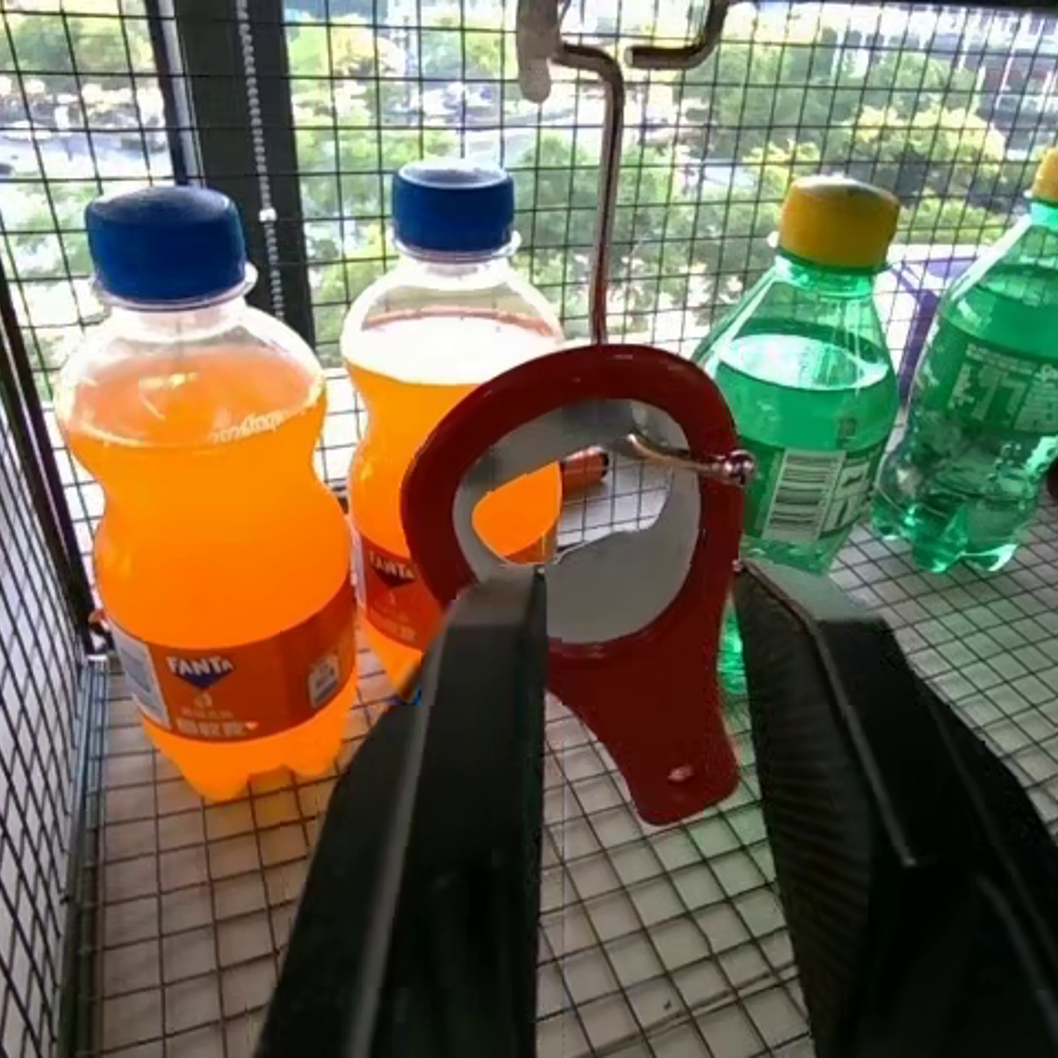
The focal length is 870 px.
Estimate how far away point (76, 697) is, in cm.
26.8
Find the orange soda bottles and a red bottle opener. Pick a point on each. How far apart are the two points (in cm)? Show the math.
Orange soda bottles: pixel (208, 532), depth ≈ 19.7 cm
Red bottle opener: pixel (596, 563), depth ≈ 12.1 cm
Offset across the image ≈ 8.5 cm
Depth offset = 19.7 − 12.1 = 7.6 cm
Distance = √(offset across the image² + depth offset²) = √(8.5² + 7.6²) = 11.4 cm
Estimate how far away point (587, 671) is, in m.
0.121
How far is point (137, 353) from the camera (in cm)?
18.6
